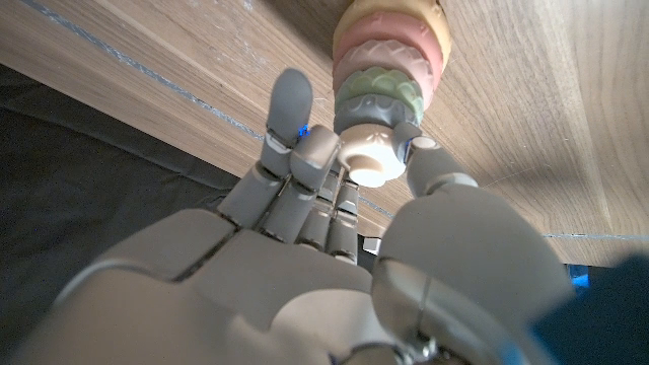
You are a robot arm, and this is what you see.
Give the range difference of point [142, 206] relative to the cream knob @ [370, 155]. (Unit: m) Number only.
0.330
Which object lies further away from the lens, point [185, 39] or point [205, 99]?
point [205, 99]
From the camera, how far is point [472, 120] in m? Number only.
0.236
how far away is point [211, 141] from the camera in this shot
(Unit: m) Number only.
0.442
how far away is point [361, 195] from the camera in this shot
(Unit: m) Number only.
0.499
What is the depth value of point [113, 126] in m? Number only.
0.455
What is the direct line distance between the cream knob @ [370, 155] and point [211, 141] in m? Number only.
0.405
